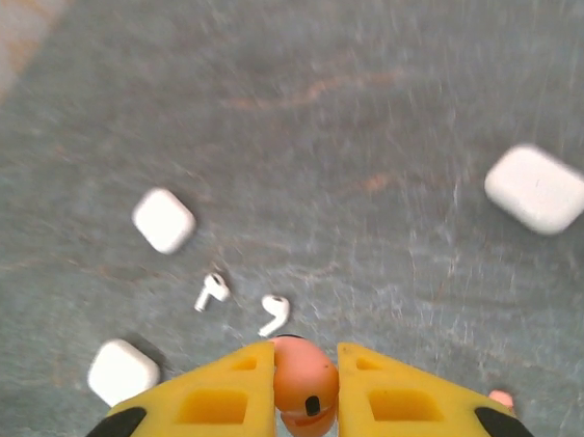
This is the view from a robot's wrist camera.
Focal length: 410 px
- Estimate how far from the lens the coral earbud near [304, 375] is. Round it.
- Looks like 8 cm.
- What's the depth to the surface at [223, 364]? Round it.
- It's about 8 cm away.
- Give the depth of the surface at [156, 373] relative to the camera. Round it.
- 33 cm or so.
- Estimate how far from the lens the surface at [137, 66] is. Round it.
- Roughly 48 cm.
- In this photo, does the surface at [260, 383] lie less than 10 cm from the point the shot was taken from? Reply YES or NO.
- YES
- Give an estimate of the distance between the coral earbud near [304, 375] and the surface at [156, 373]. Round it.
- Somewhere around 28 cm.
